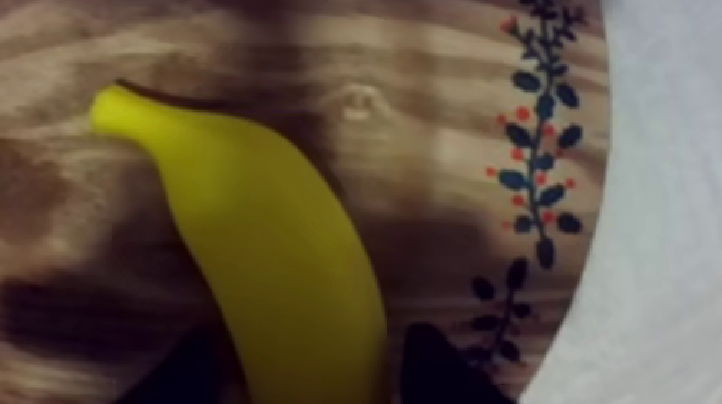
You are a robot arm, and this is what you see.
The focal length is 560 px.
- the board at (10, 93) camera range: 12 cm.
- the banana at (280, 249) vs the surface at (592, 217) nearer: The banana at (280, 249).
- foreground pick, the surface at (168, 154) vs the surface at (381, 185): The surface at (168, 154).
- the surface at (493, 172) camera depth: 13 cm.
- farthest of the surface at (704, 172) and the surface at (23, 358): The surface at (704, 172).
